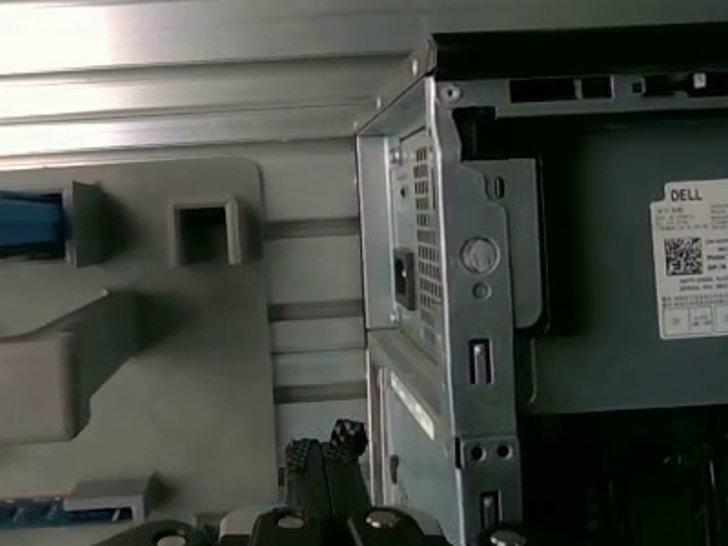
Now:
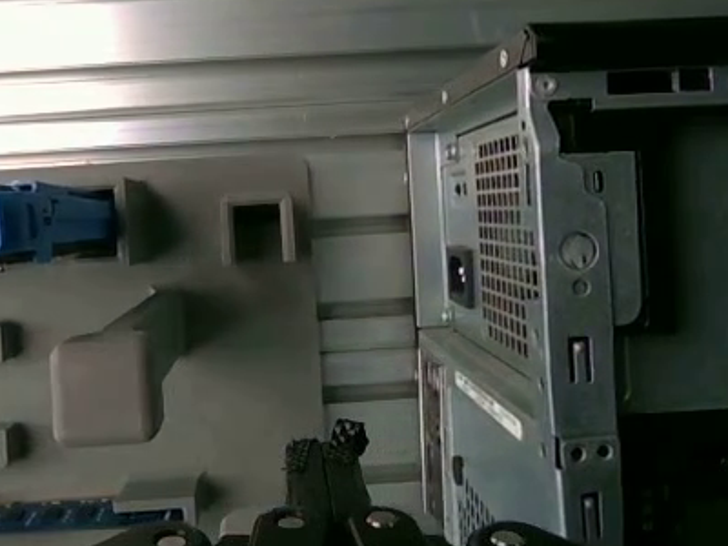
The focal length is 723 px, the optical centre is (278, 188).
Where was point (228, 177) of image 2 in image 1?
[180, 180]
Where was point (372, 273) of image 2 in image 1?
[323, 275]
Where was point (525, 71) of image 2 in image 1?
[430, 80]
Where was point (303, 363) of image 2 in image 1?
[253, 363]
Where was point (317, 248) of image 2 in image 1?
[268, 250]
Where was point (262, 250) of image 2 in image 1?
[214, 252]
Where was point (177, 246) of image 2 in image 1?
[130, 248]
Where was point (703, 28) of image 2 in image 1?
[602, 37]
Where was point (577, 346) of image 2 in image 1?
[478, 348]
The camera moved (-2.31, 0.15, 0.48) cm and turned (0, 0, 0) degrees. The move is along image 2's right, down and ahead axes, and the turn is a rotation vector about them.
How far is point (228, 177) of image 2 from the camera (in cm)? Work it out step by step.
In image 1: (180, 180)
Lens distortion: small
With the camera's turn undone = (180, 180) rotated by (0, 0, 0) degrees = (180, 180)
Disparity in x = 180 - 228 = -48 px
Pixels from centre = 180 - 278 = -98 px
Depth = (focal length × move right - pixels from centre × move ahead) / disparity = (723 × (-2.31) - (-98) × 0.48) / (-48) = (-1670.13 - (-47.04)) / (-48) = -1623.09 / (-48) = 33.8 cm
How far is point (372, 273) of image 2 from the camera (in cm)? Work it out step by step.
In image 1: (323, 275)
Lens distortion: small
With the camera's turn undone = (323, 275) rotated by (0, 0, 0) degrees = (323, 275)
Disparity in x = 323 - 372 = -49 px
Pixels from centre = 323 - 278 = 45 px
Depth = (focal length × move right - pixels from centre × move ahead) / disparity = (723 × (-2.31) - 45 × 0.48) / (-49) = (-1670.13 - 21.6) / (-49) = -1691.73 / (-49) = 34.5 cm
